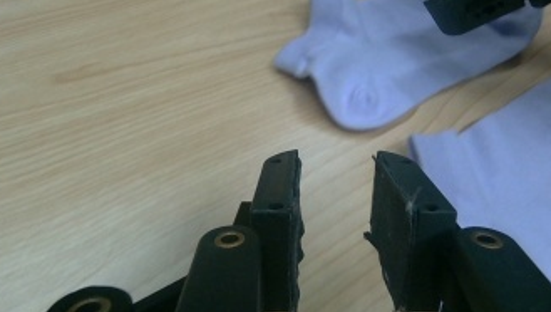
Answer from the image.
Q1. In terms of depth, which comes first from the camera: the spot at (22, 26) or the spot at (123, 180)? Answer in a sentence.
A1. Looking at the spot at (22, 26) and the spot at (123, 180), what sits nearer the lens is the spot at (123, 180).

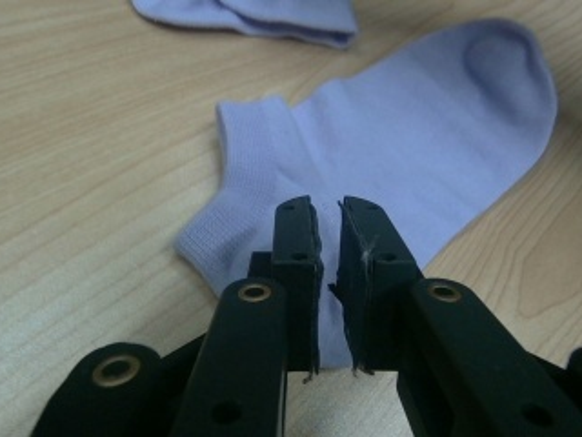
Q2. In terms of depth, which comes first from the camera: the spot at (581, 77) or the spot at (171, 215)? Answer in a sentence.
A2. Looking at the spot at (581, 77) and the spot at (171, 215), what sits nearer the lens is the spot at (171, 215).

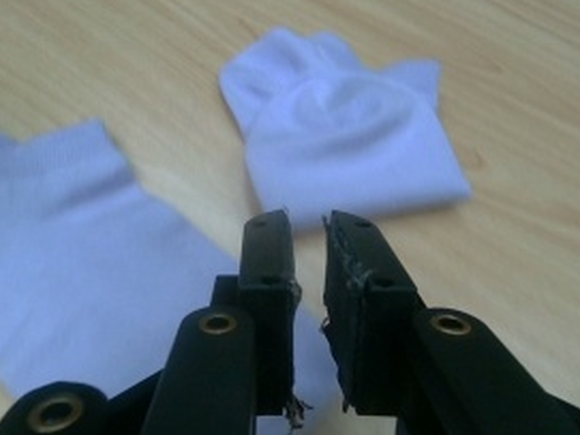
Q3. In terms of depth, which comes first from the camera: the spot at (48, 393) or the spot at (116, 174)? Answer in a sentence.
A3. Looking at the spot at (48, 393) and the spot at (116, 174), what sits nearer the lens is the spot at (48, 393).

